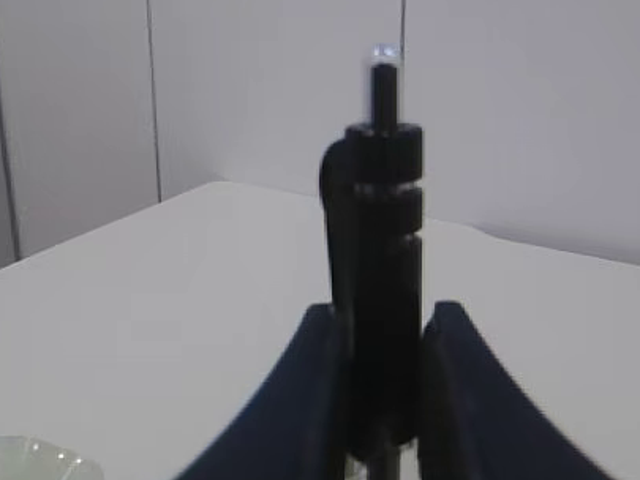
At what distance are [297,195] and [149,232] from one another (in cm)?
22.5

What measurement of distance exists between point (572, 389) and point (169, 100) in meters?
0.784

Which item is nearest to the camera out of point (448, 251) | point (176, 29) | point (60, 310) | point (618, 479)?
point (618, 479)

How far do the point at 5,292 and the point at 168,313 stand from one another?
183 mm

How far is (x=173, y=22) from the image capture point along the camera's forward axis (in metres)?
1.132

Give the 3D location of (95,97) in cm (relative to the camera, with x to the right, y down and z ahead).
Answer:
(-36.0, -23.2, 127.4)

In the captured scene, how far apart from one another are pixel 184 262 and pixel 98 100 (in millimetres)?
491

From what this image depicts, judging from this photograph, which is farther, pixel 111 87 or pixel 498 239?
pixel 111 87

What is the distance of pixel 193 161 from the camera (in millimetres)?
1216

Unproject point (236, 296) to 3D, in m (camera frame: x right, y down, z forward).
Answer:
(-0.085, 0.057, 0.818)

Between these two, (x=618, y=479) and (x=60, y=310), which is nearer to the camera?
(x=618, y=479)

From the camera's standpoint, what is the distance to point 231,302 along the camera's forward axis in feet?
2.646

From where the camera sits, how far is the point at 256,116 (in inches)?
43.92

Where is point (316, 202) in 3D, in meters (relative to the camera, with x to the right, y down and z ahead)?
(-0.004, -0.052, 1.086)

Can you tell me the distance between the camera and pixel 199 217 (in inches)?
41.12

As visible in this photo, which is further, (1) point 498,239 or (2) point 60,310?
(1) point 498,239

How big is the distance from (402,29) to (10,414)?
0.596 metres

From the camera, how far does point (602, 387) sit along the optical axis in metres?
0.638

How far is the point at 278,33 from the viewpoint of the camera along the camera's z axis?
1.038m

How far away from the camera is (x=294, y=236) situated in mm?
974

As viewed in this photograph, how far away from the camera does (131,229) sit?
1.005 m

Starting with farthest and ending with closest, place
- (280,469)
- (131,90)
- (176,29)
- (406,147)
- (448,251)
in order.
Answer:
(131,90) > (176,29) > (448,251) > (406,147) > (280,469)

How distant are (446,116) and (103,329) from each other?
0.467 metres
